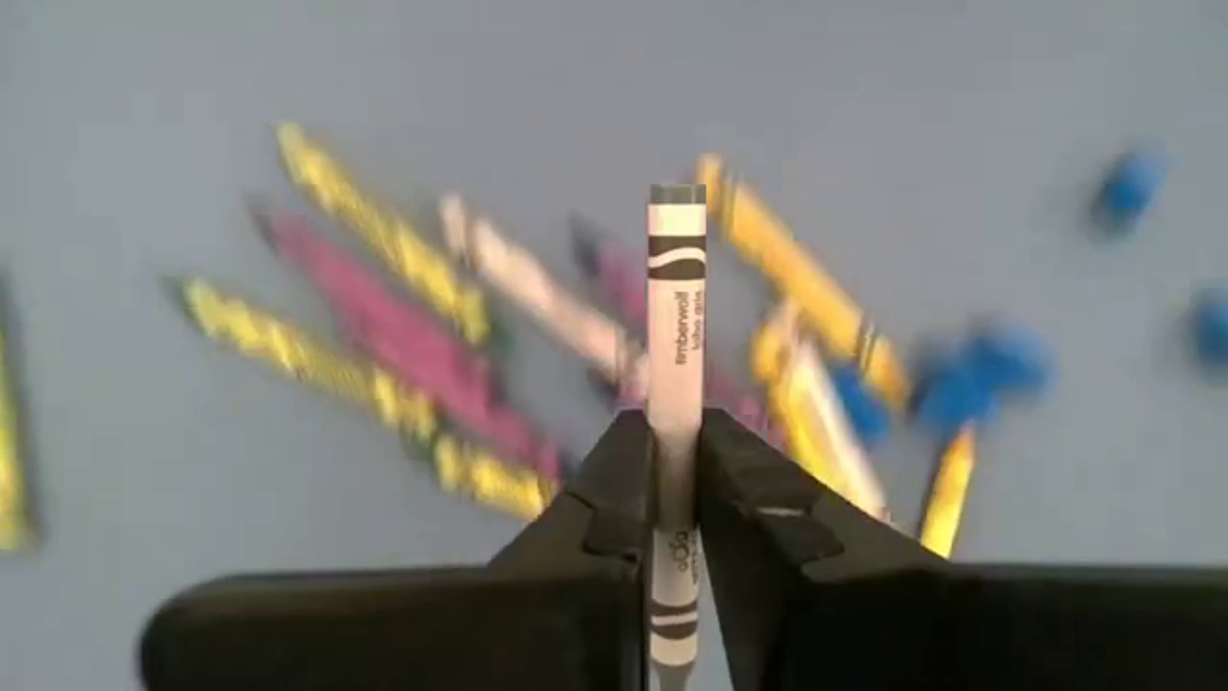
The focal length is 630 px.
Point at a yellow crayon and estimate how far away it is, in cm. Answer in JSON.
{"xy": [380, 227], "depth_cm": 18.6}
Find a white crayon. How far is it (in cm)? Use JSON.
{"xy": [676, 200], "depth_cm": 9.0}
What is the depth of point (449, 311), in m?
0.184
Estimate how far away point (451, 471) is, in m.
0.185
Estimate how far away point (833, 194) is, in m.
0.190
